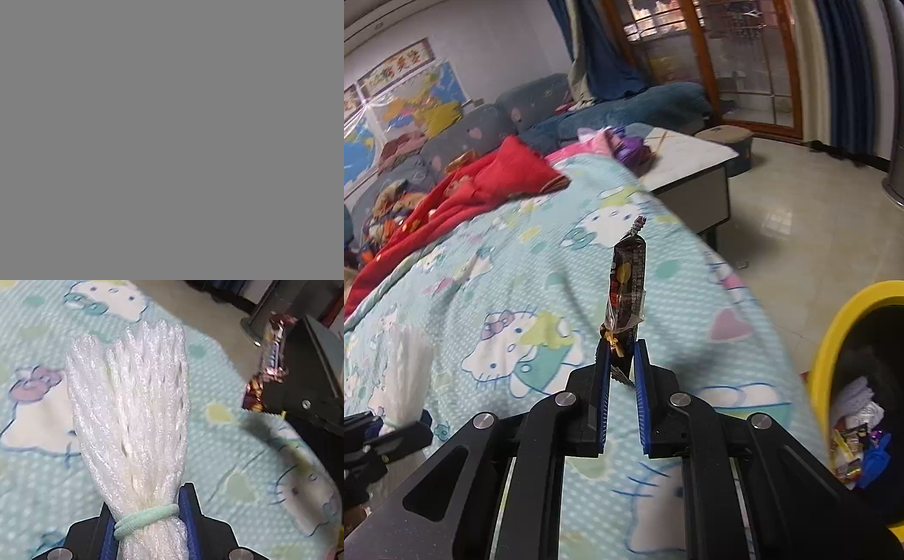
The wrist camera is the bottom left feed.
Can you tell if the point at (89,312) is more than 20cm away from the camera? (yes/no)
Yes.
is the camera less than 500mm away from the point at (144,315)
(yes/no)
Yes.
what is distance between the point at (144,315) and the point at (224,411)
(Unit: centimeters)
13.6cm.
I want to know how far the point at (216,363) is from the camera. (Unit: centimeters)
31.4cm.
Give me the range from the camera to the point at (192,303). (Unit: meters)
1.870m.
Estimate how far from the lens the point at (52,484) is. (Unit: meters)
0.158m.
